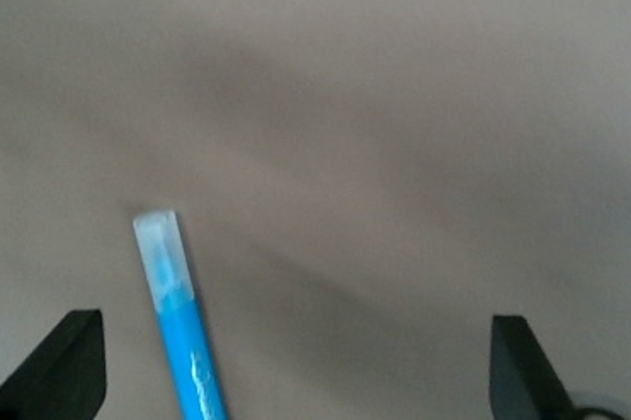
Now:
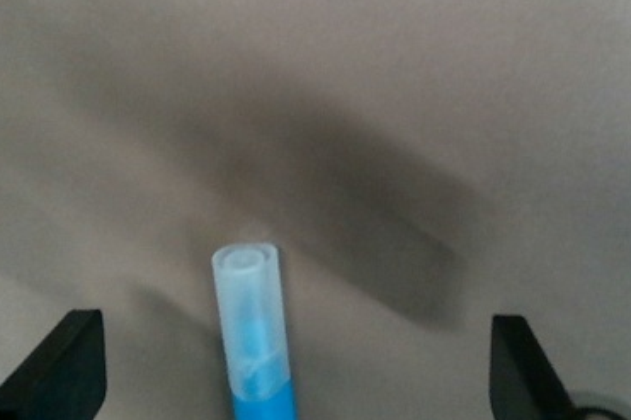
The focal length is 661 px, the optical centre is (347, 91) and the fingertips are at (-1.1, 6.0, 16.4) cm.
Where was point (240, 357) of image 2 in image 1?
[156, 285]
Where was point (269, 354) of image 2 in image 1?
[175, 281]
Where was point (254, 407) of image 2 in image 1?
[169, 318]
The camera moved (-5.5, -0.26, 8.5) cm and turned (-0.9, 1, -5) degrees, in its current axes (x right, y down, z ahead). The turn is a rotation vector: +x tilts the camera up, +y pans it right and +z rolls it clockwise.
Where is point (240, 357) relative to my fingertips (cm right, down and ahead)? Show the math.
Match in image 1: (156, 285)
Lens distortion: small
Without the rotation = (156, 285) rotated by (0.9, -1, 5) degrees = (129, 257)
Parallax in x = 129 - 240 = -111 px
Pixels from centre = 129 - 347 = -218 px
Depth = (focal length * move right - pixels from centre * move ahead) / parallax = (661 * (-5.5) - (-218) * 8.5) / (-111) = (-3635.5 - (-1853)) / (-111) = -1782.5 / (-111) = 16.1 cm
Right of the camera = (x - centre x) * depth / focal length = (240 - 347) * 16.1 / 661 = -2.6 cm
Down from the camera = (y - centre y) * depth / focal length = (357 - 91) * 16.1 / 661 = 6.5 cm
Offset = (right, down, depth) - fingertips = (-2.6, 6.5, 16.1) - (-1.1, 6.0, 16.4) = (-1.5, 0.5, -0.3) cm
Between the fingers? yes
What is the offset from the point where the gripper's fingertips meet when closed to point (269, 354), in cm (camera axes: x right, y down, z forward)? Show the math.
Match in image 1: (175, 281)
Lens distortion: small
Without the rotation = (175, 281) rotated by (0.9, -1, 5) degrees = (148, 255)
Parallax in x = 148 - 269 = -121 px
Pixels from centre = 148 - 347 = -199 px
Depth = (focal length * move right - pixels from centre * move ahead) / parallax = (661 * (-5.5) - (-199) * 8.5) / (-121) = (-3635.5 - (-1691.5)) / (-121) = -1944 / (-121) = 16.1 cm
Right of the camera = (x - centre x) * depth / focal length = (269 - 347) * 16.1 / 661 = -1.9 cm
Down from the camera = (y - centre y) * depth / focal length = (354 - 91) * 16.1 / 661 = 6.4 cm
Offset = (right, down, depth) - fingertips = (-1.9, 6.4, 16.1) - (-1.1, 6.0, 16.4) = (-0.8, 0.4, -0.3) cm
Between the fingers? yes
